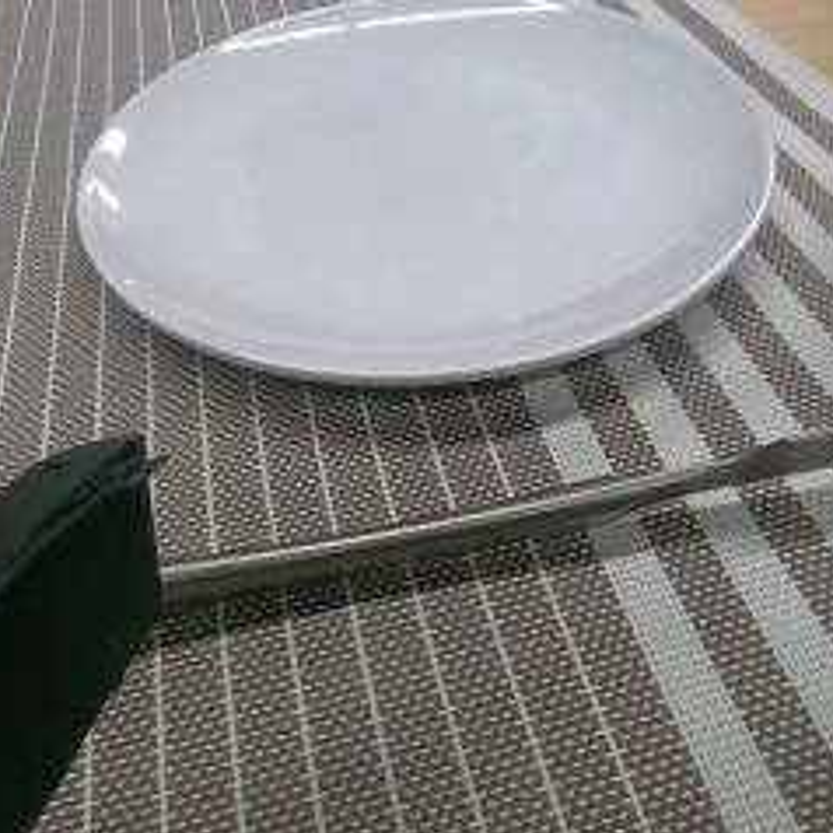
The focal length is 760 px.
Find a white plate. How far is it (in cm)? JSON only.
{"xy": [421, 190], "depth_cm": 23.0}
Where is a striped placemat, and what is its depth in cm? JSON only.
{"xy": [624, 680], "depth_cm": 13.7}
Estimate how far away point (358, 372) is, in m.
0.163
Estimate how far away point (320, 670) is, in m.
0.142
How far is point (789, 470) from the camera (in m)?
0.159
